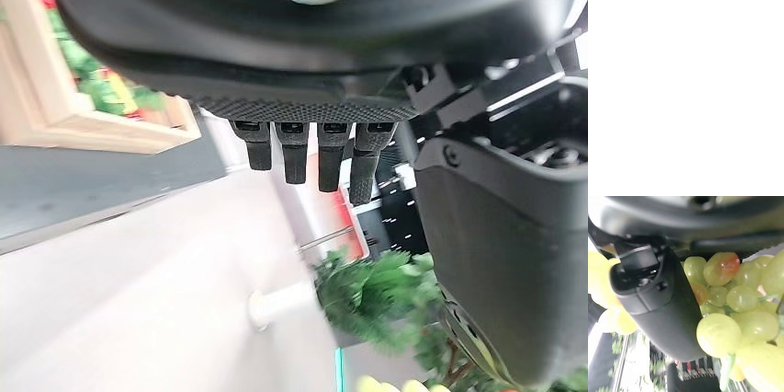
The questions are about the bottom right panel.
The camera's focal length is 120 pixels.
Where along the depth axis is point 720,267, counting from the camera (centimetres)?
8.5 cm
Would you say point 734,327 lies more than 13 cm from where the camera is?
no
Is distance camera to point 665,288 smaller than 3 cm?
no
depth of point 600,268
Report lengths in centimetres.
9.5 cm
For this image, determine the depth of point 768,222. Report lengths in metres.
0.043 m
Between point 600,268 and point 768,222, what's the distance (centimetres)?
10.5 cm
